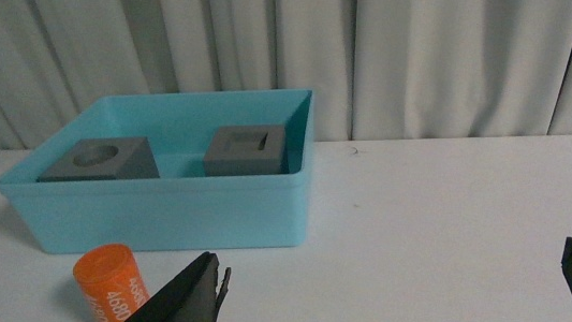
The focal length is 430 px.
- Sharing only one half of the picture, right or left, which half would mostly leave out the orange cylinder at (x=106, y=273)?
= right
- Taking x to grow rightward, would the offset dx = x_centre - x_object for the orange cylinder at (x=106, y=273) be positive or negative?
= positive
